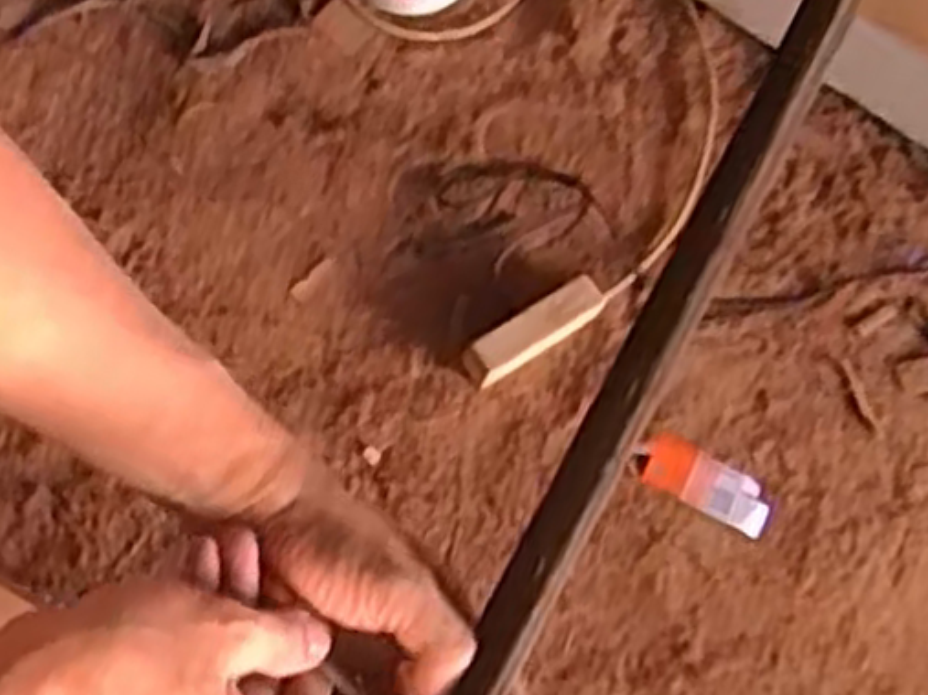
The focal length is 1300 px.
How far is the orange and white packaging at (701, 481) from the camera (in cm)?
138.3
